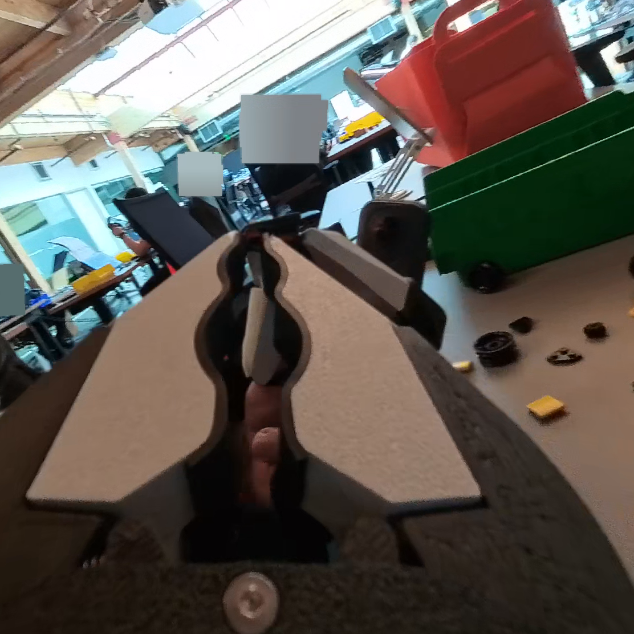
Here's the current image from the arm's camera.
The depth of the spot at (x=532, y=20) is 92 cm.
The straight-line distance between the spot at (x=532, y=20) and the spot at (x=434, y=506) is 111 cm.
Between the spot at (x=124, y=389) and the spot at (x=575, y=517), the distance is 7 cm.
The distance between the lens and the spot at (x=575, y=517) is 7 cm.
